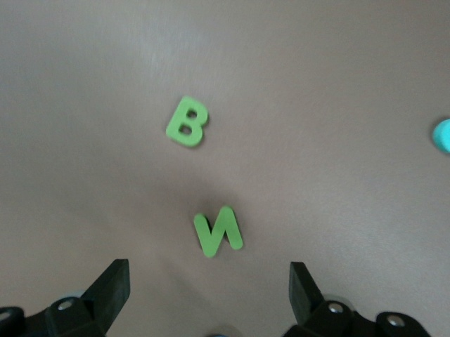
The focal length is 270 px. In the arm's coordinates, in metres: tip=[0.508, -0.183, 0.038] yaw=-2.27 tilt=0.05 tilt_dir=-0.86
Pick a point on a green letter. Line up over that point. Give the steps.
Green letter: pixel (219, 233)
Going straight down, the gripper lands at: (212, 255)
Error right in the picture ≈ 0.005 m
Error up in the picture ≈ 0.016 m
Picture right, in the arm's axes = (cos(yaw), sin(yaw)) = (cos(-2.27), sin(-2.27)) = (-0.644, -0.765)
Picture up, in the arm's axes = (-sin(yaw), cos(yaw)) = (0.765, -0.644)
Move = error right × picture right + error up × picture up = 0.005 × (-0.644, -0.765) + 0.016 × (0.765, -0.644) = (0.009, -0.014) m
Goal = tip + move = (0.508, -0.183) + (0.009, -0.014) = (0.517, -0.197) m
Length of the move = √(0.009² + (-0.014)²) = 0.017 m
Lined up before moving (within 0.02 m)? 0.017 < 0.02, so yes
